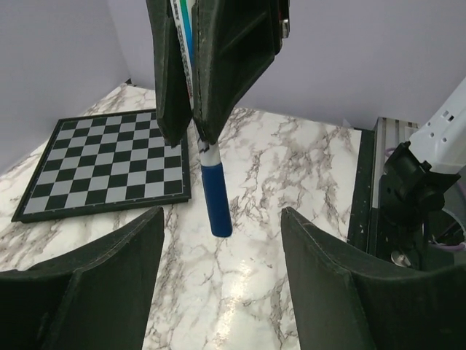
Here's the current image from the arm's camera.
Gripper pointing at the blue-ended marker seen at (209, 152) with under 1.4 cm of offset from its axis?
No.
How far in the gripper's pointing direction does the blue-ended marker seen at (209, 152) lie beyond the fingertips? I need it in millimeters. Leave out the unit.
11
